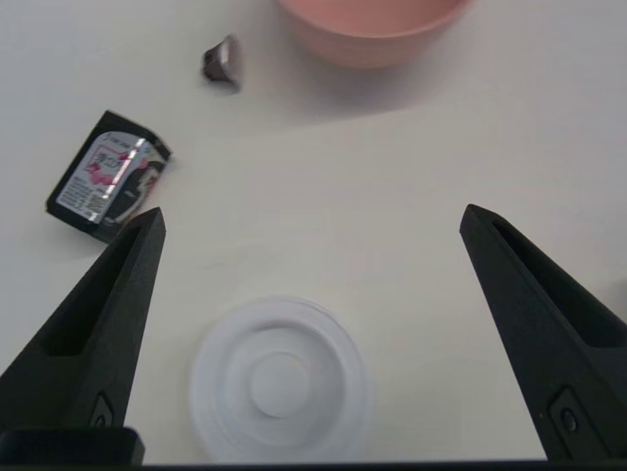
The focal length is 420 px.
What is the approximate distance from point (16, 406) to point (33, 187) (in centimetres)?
30.4

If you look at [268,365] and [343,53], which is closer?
[268,365]

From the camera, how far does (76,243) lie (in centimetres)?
29.7

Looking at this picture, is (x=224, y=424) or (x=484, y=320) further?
(x=484, y=320)

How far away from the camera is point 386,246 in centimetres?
29.6

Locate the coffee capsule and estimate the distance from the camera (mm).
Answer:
(223,58), 308 mm

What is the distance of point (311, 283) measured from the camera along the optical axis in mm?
289

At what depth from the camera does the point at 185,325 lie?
282 millimetres

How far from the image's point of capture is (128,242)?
0.102m

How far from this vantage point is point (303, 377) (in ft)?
0.839

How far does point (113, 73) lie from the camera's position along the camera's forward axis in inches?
13.12

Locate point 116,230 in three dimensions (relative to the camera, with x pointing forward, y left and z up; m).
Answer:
(0.281, 0.136, 0.003)

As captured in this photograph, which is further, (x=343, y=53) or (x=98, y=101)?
(x=98, y=101)

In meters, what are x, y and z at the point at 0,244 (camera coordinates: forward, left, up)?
(0.296, 0.233, -0.007)

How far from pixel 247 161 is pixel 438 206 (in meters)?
0.141

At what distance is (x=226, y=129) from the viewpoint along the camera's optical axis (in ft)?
1.049

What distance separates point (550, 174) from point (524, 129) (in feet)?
0.124

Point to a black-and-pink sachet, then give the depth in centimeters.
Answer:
(108, 173), 26.6 centimeters

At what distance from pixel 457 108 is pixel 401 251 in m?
0.119
